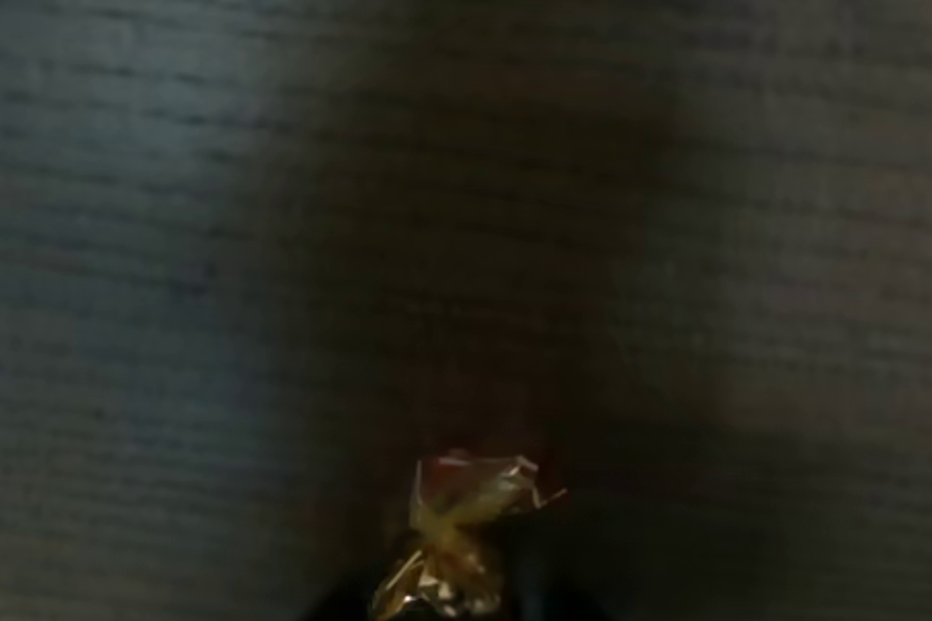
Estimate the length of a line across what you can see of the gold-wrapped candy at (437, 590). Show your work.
Physical size ≈ 1.7 cm
Endpoints: (388, 576), (519, 614)
Size in pixels = √((519 − 388)² + (614 − 576)²) = 136 px
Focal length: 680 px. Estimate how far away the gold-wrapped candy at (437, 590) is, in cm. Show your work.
Depth = focal length × physical size / size in pixels = 680 × 1.7 / 136 = 8.5 cm
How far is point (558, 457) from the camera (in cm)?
8.6
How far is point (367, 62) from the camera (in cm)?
6.8
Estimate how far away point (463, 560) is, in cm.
8.1
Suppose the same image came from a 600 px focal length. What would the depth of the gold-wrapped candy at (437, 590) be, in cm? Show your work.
Depth = focal length × physical size / size in pixels = 600 × 1.7 / 136 = 7.5 cm
